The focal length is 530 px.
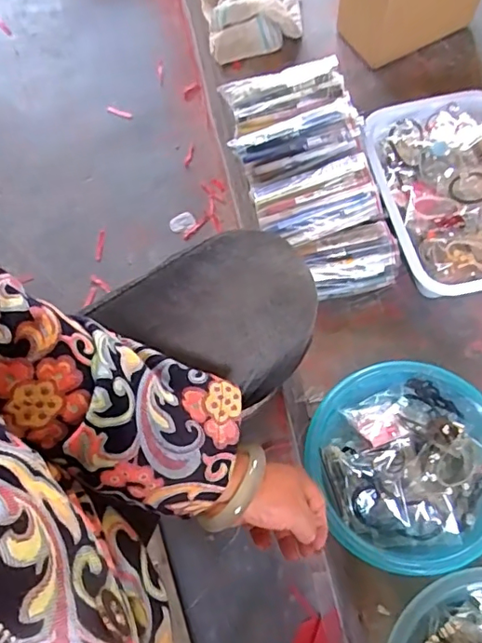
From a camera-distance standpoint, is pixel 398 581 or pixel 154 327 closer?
pixel 154 327

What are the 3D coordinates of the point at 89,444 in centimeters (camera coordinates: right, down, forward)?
(-9.4, 7.8, 33.2)

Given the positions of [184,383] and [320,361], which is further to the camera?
[320,361]

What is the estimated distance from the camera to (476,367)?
67.5cm

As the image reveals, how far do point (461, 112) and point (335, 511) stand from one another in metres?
0.558

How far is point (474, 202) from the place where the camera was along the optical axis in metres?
0.682

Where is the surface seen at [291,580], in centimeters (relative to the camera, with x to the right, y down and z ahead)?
(7.5, 38.1, 74.4)

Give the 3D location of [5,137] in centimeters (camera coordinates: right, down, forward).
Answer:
(-44.4, -34.3, 106.2)

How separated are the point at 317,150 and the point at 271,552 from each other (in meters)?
0.563

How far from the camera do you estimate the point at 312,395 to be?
0.658 meters

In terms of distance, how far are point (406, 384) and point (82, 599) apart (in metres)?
0.476

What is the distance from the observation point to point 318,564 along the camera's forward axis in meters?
0.750

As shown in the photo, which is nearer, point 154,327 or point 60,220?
point 154,327

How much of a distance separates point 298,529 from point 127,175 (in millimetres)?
804

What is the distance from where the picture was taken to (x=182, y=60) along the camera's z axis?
1.099 m

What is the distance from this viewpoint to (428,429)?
22.29 inches

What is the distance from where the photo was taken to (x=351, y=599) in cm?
59.0

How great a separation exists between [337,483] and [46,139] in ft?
2.801

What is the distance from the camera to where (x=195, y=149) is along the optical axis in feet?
3.384

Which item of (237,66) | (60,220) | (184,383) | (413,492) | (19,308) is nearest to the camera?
(19,308)

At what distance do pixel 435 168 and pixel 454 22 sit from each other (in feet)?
1.005

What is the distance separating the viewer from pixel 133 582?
1.065 ft

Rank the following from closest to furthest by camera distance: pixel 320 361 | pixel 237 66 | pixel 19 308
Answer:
pixel 19 308 < pixel 320 361 < pixel 237 66
